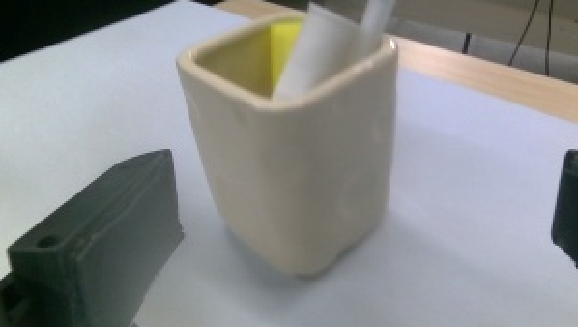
Of pixel <16, 192> and pixel <285, 0>, which one is farther from the camera? Pixel <285, 0> is deeper.
Of pixel <497, 248> and pixel <377, 120>, which one is farther from the camera? Pixel <497, 248> is deeper.
depth from camera for pixel <482, 283> I'd say 8.1 inches.
